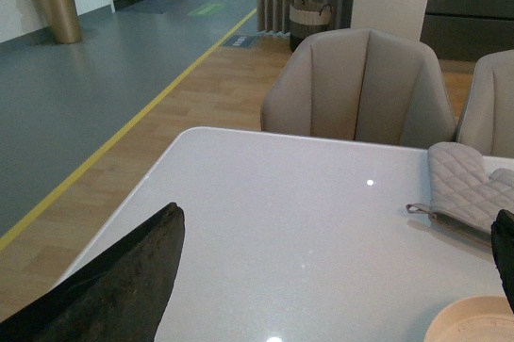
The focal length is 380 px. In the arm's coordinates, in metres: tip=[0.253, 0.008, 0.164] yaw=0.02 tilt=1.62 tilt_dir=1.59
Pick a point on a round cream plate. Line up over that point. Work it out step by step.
Round cream plate: at (476, 336)
Where the gripper would land: below the image
Error right in the image ≈ 0.199 m
Error up in the image ≈ 0.189 m
Image right, in the arm's axes = (cos(yaw), sin(yaw)) = (cos(0.02), sin(0.02)) = (1.000, 0.020)
Image up, in the arm's axes = (-sin(yaw), cos(yaw)) = (-0.020, 1.000)
Move = error right · image right + error up · image up = 0.199 · (1.000, 0.020) + 0.189 · (-0.020, 1.000) = (0.195, 0.193) m
New position = tip + move = (0.253, 0.008) + (0.195, 0.193) = (0.448, 0.201) m
Distance to move = √(0.195² + 0.193²) = 0.274 m
Lined up to begin with (within 0.02 m)? 0.274 ≥ 0.02, so no
